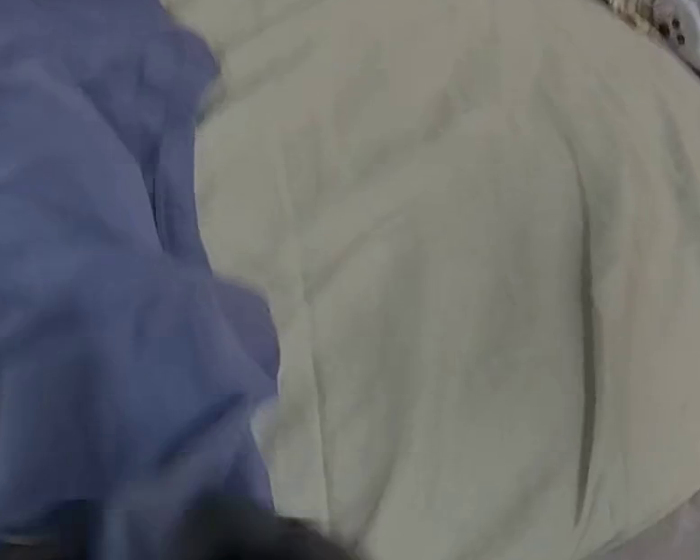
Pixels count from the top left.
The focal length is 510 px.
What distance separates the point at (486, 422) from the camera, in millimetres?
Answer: 191 mm
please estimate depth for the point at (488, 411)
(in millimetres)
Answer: 193 mm
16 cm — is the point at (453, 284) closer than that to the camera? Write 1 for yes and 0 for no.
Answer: 0
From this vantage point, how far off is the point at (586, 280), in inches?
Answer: 9.4 in
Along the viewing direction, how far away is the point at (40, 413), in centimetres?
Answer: 16.7 cm
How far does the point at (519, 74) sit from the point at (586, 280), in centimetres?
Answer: 16.2 cm
